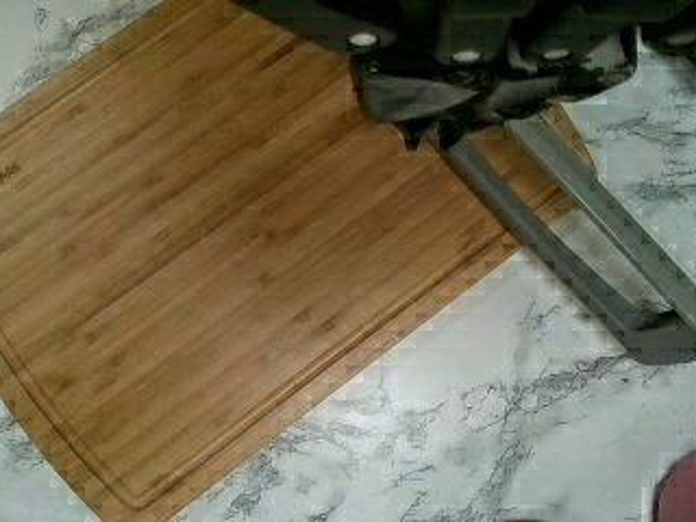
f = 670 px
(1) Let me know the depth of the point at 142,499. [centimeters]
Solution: 42.9
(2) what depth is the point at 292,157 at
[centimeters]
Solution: 46.2
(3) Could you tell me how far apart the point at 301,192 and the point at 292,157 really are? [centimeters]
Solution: 2.6
